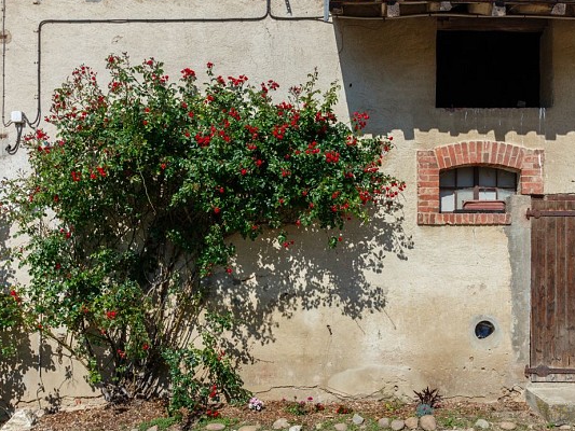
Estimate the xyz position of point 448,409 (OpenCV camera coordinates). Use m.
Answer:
(1.51, 1.82, 6.17)

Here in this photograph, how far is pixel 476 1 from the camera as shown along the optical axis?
18.9ft

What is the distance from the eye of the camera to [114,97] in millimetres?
6149

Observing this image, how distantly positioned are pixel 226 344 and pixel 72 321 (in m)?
1.43

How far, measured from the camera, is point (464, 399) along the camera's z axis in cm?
634

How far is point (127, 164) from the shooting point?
598 centimetres

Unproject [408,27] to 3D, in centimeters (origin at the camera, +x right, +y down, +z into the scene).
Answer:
(118, -184, 637)

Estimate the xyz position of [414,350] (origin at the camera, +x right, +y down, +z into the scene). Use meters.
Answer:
(1.23, 1.31, 6.35)

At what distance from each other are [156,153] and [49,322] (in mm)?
1840

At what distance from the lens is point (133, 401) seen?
6.32 metres

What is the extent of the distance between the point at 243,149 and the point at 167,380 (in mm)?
2421

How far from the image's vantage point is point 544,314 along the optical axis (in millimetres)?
6282

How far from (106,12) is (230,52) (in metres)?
1.28

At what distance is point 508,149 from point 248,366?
3.28m

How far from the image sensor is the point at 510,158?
6273 mm

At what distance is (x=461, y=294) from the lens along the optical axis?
6333 mm

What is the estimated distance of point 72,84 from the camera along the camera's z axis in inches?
253

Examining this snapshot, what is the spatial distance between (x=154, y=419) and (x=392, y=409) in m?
2.19
